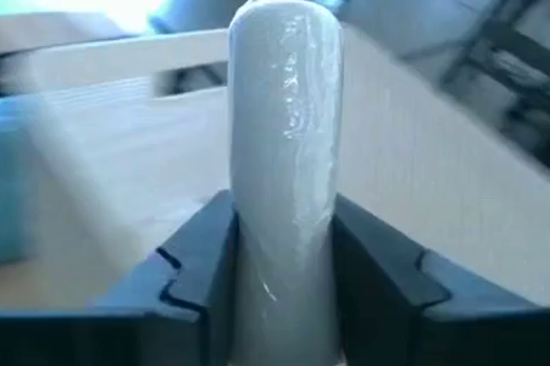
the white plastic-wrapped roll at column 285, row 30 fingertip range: 4.4 centimetres.
